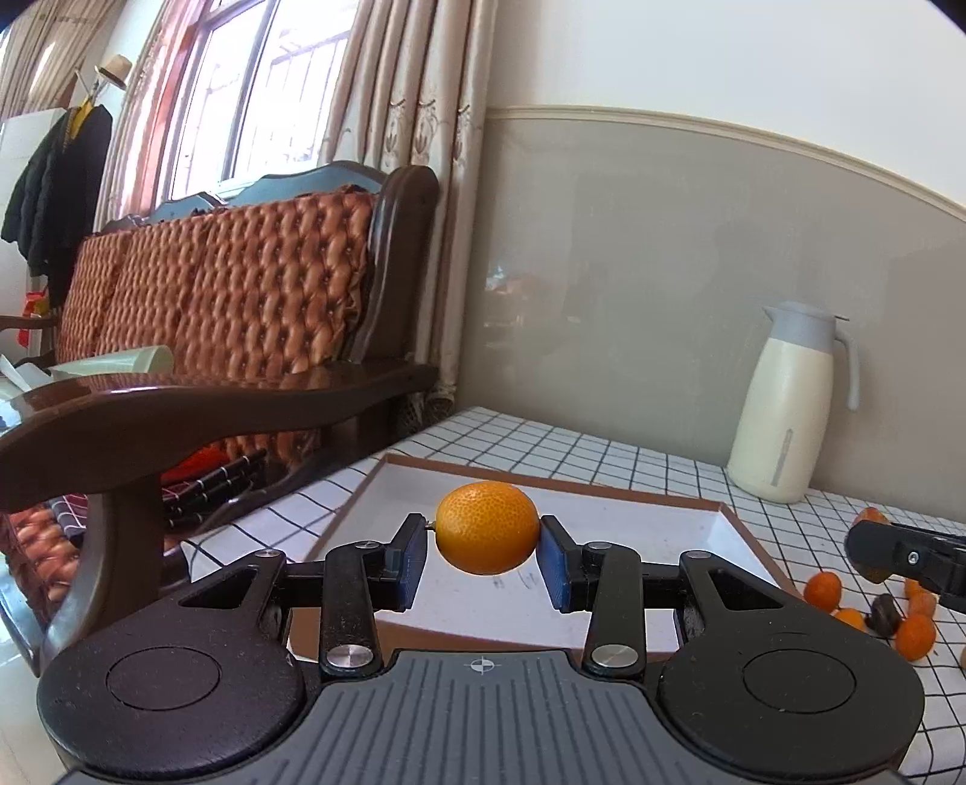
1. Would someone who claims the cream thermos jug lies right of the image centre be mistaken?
No.
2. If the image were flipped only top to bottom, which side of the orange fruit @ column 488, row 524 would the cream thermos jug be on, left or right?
Right.
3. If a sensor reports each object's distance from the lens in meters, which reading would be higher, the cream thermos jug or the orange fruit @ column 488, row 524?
The cream thermos jug.
